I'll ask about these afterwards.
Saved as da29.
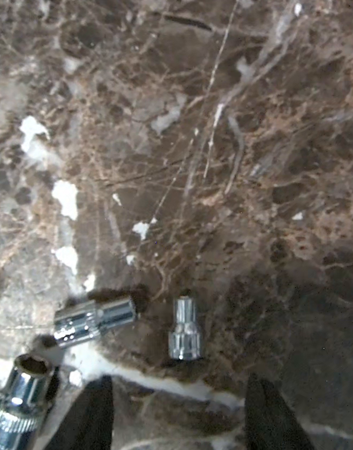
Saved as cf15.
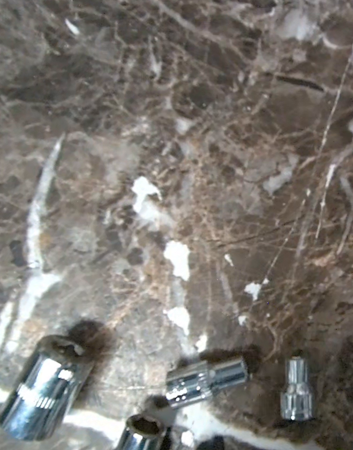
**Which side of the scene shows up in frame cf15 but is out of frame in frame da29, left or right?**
left

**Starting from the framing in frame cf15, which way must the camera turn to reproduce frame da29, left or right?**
right

